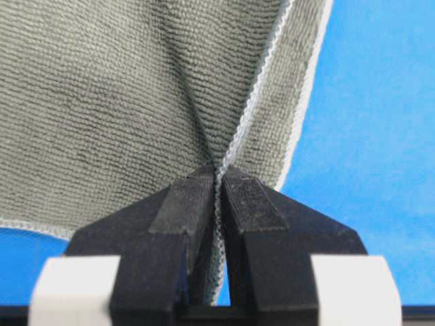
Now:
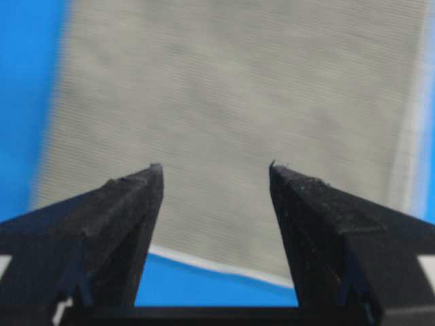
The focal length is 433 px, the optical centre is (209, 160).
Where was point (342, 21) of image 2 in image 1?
out of view
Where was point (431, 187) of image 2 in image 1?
[320, 99]
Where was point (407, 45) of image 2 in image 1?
out of view
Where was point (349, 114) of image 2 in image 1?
out of view
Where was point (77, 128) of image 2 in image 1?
out of view
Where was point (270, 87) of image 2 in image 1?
out of view
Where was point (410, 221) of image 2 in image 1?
on the gripper
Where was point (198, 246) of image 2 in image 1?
out of view
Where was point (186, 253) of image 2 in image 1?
out of view
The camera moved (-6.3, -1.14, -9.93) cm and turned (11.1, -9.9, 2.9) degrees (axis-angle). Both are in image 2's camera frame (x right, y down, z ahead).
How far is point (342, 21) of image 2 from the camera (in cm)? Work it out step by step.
Same point in image 1: out of view, so can't triangulate
Depth by eye ~ 27.4 cm
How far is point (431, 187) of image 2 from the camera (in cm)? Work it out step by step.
Same point in image 1: (320, 99)
Lens distortion: small
Without the rotation = (320, 99) rotated by (-11.1, 9.9, -2.9) degrees = (402, 175)
Parallax in x = 402 - 431 = -29 px
Pixels from centre = 402 - 209 = 193 px
Depth = (focal length * move right - pixels from centre * move ahead) / parallax = (433 * (-6.3) - 193 * (-9.93)) / (-29) = (-2727.9 - (-1916.49)) / (-29) = -811.41 / (-29) = 28.0 cm
